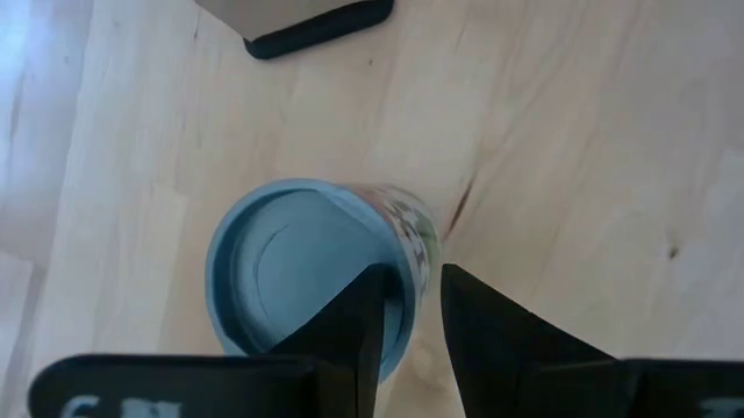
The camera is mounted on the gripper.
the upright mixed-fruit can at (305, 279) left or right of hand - left
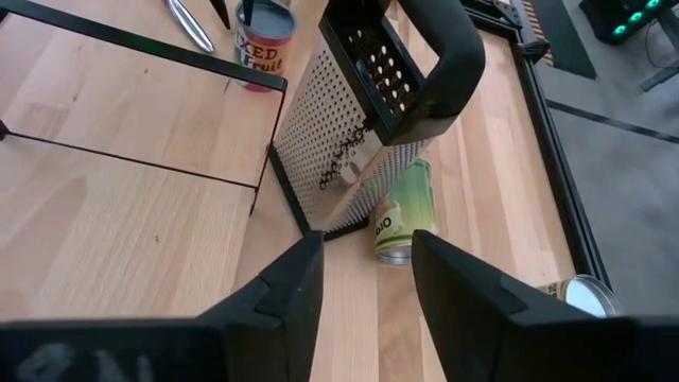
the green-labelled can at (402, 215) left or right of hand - right
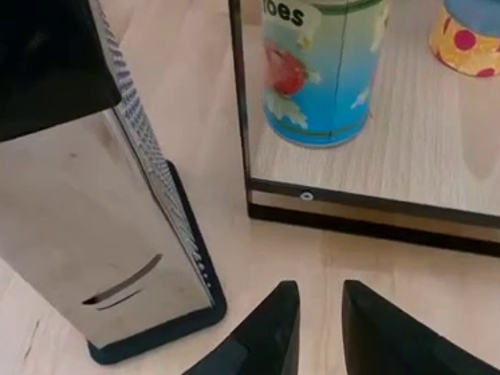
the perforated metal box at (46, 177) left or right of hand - left
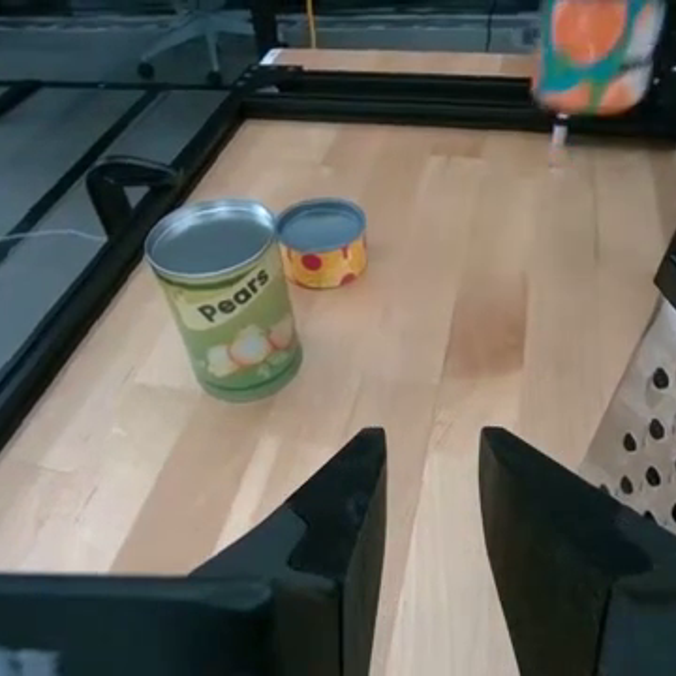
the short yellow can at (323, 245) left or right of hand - left
